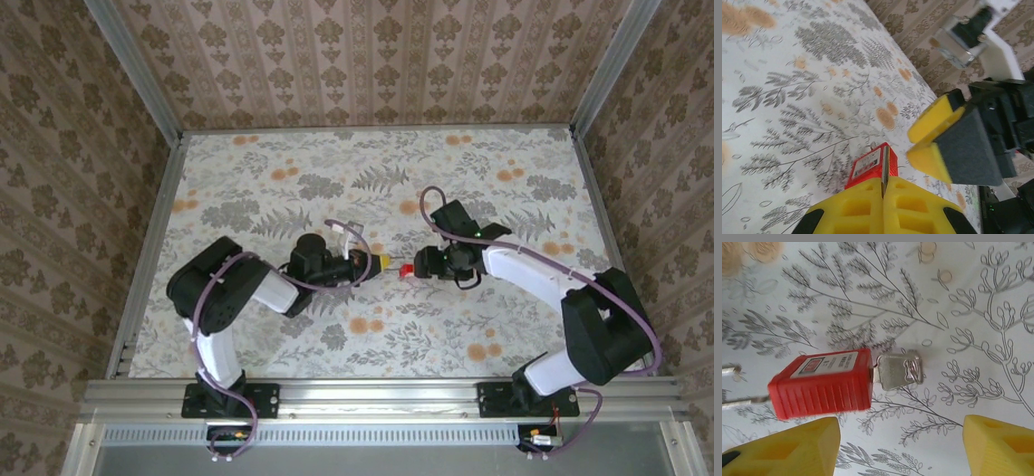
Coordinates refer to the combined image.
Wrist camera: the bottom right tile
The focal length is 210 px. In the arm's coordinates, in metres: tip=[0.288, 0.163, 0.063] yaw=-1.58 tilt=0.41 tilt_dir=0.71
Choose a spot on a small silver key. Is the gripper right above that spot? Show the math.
Small silver key: at (897, 370)
Where the gripper would land: (921, 388)
Gap right in the image ~ -0.016 m
Gap up in the image ~ 0.012 m
Image right, in the arm's axes = (cos(yaw), sin(yaw)) = (cos(-1.58), sin(-1.58)) = (-0.009, -1.000)
Image up, in the arm's axes = (-sin(yaw), cos(yaw)) = (1.000, -0.009)
Move = gap right * image right + gap up * image up = -0.016 * (-0.009, -1.000) + 0.012 * (1.000, -0.009) = (0.012, 0.016) m
Goal = tip + move = (0.288, 0.163) + (0.012, 0.016) = (0.300, 0.179) m
Length of the move = sqrt(0.012**2 + 0.016**2) = 0.02000 m
Lined up (within 0.02 m)? 0.02000 >= 0.02, so no
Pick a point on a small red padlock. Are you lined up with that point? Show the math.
Small red padlock: at (821, 383)
Where the gripper would land: (921, 388)
Gap right in the image ~ -0.037 m
Gap up in the image ~ 0.018 m
Image right, in the arm's axes = (cos(yaw), sin(yaw)) = (cos(-1.58), sin(-1.58)) = (-0.009, -1.000)
Image up, in the arm's axes = (-sin(yaw), cos(yaw)) = (1.000, -0.009)
Move = gap right * image right + gap up * image up = -0.037 * (-0.009, -1.000) + 0.018 * (1.000, -0.009) = (0.018, 0.037) m
Goal = tip + move = (0.288, 0.163) + (0.018, 0.037) = (0.306, 0.200) m
Length of the move = sqrt(0.018**2 + 0.037**2) = 0.041 m
Lined up (within 0.02 m)? 0.041 >= 0.02, so no
